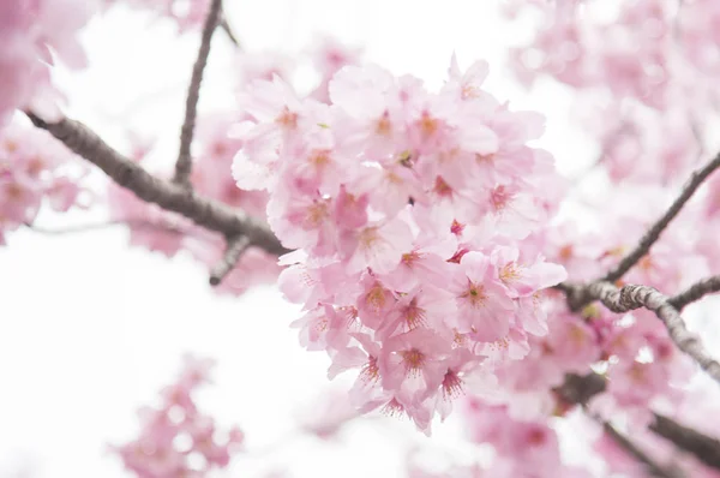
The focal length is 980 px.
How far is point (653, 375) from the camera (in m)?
0.508
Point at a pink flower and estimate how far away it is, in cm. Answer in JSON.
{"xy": [481, 299], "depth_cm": 37.4}
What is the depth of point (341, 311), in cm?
38.0
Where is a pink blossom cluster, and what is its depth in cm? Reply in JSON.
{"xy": [406, 226], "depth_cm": 35.8}
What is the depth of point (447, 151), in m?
0.350
